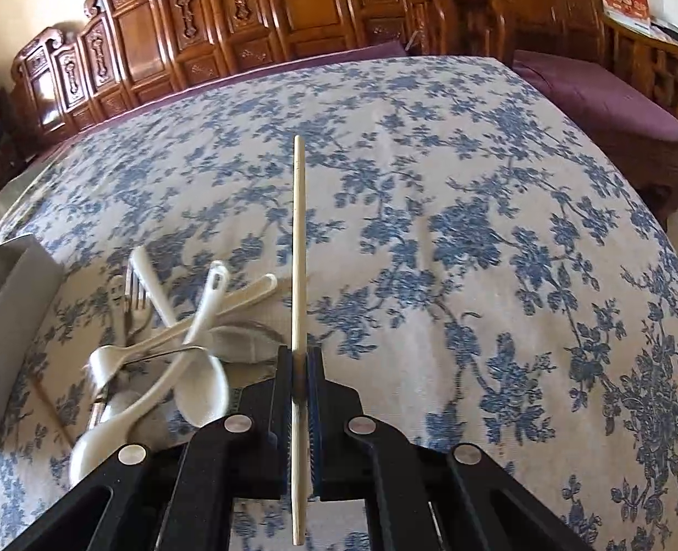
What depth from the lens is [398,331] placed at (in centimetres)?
17.6

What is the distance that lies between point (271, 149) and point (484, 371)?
0.288 metres

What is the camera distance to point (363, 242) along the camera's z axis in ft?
0.730

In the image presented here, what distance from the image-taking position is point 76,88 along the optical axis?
1.068 meters

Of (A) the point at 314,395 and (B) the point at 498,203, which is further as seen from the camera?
(B) the point at 498,203

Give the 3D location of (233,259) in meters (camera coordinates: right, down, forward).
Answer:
(-0.074, -0.011, 0.230)

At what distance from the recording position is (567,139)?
0.279m

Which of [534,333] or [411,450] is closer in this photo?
[411,450]

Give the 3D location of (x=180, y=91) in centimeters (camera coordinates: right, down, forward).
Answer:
(-62.1, -75.3, 111.2)

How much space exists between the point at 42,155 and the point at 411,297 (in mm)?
1935

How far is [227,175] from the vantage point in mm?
308

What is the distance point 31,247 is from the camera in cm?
21.4

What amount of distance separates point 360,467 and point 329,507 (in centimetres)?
7.7

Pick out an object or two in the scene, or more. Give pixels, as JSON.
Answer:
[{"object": "pale wooden chopstick", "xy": [298, 244]}]

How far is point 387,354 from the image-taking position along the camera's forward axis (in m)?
0.169

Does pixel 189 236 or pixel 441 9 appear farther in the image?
pixel 441 9

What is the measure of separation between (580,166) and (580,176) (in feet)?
0.065

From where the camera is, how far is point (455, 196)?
0.240 meters
